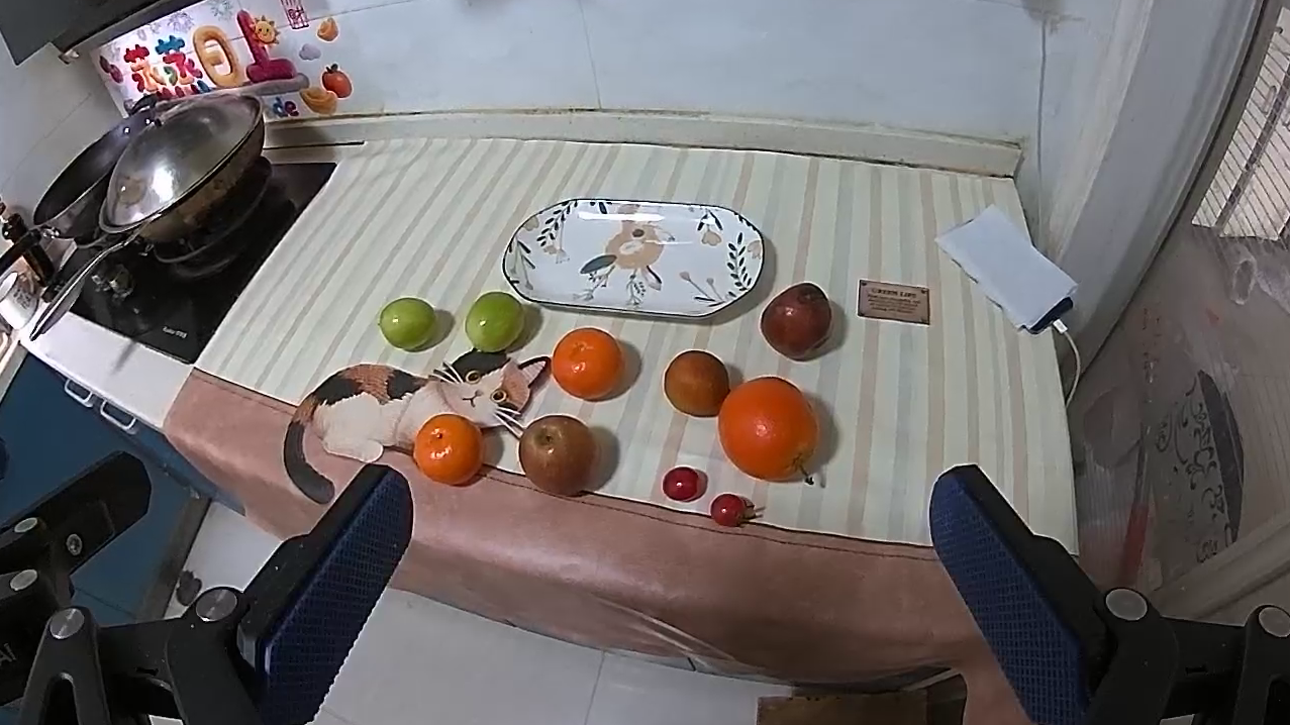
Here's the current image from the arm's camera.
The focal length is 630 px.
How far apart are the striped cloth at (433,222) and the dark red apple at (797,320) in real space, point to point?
~48.9 centimeters
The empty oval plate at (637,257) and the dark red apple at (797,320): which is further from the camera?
The empty oval plate, it's more distant.
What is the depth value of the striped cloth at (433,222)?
It's 76.7 centimeters away.
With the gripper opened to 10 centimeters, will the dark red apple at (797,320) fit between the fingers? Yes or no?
Yes
